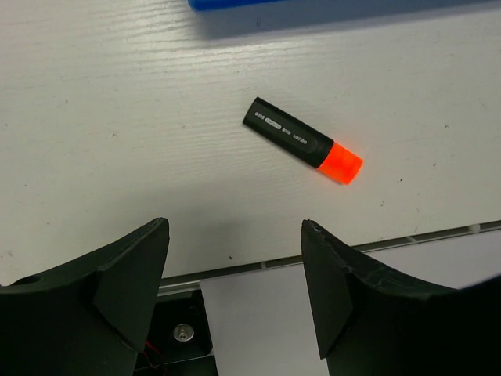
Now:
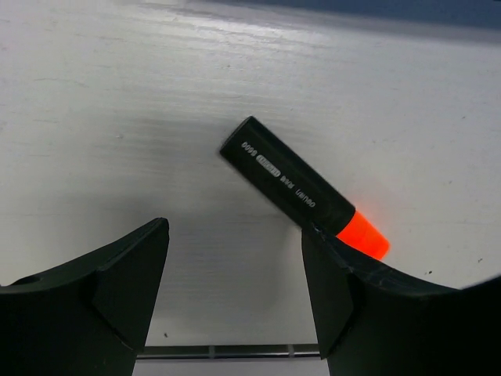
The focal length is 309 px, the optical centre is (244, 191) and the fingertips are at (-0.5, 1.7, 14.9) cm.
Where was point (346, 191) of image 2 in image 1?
[326, 131]
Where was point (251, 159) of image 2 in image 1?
[262, 121]
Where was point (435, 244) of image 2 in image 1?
[397, 158]
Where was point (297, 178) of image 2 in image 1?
[292, 128]
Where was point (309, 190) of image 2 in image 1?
[301, 134]
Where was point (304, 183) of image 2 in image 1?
[297, 130]
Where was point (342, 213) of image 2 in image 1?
[325, 145]
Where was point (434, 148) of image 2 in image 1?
[377, 93]
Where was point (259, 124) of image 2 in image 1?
[263, 101]
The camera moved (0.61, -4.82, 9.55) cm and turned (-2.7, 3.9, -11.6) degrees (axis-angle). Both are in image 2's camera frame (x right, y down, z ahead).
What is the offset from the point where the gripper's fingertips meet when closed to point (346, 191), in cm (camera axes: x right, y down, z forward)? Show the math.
Same point in image 1: (326, 131)
Lens distortion: small
Corrected for the turn = (326, 131) rotated by (2.7, -3.9, 11.6) degrees = (316, 133)
Disparity in y = 133 - 191 = -58 px
Pixels from centre = 133 - 191 = -58 px
Depth = (focal length × move down - pixels from centre × move ahead) / disparity = (309 × (-4.82) - (-58) × 9.55) / (-58) = (-1489.38 - (-553.9)) / (-58) = -935.48 / (-58) = 16.1 cm
Right of the camera = (x - centre x) × depth / focal length = (346 - 244) × 16.1 / 309 = 5.3 cm
Down from the camera = (y - centre y) × depth / focal length = (191 - 191) × 16.1 / 309 = 0.0 cm
From the fingertips = (right, down, depth) - fingertips = (5.3, 0.0, 16.1) - (-0.5, 1.7, 14.9) = (5.8, -1.7, 1.2) cm
Would closing now pinch that exact spot? no
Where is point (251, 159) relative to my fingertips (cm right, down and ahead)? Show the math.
Same point in image 1: (262, 121)
Lens distortion: small
Corrected for the turn = (262, 121) rotated by (2.7, -3.9, 11.6) degrees = (256, 109)
Disparity in y = 109 - 159 = -50 px
Pixels from centre = 109 - 191 = -82 px
Depth = (focal length × move down - pixels from centre × move ahead) / disparity = (309 × (-4.82) - (-82) × 9.55) / (-50) = (-1489.38 - (-783.1)) / (-50) = -706.28 / (-50) = 14.1 cm
Right of the camera = (x - centre x) × depth / focal length = (251 - 244) × 14.1 / 309 = 0.3 cm
Down from the camera = (y - centre y) × depth / focal length = (159 - 191) × 14.1 / 309 = -1.5 cm
From the fingertips = (right, down, depth) - fingertips = (0.3, -1.5, 14.1) - (-0.5, 1.7, 14.9) = (0.8, -3.2, -0.8) cm
Would closing now pinch that exact spot? no
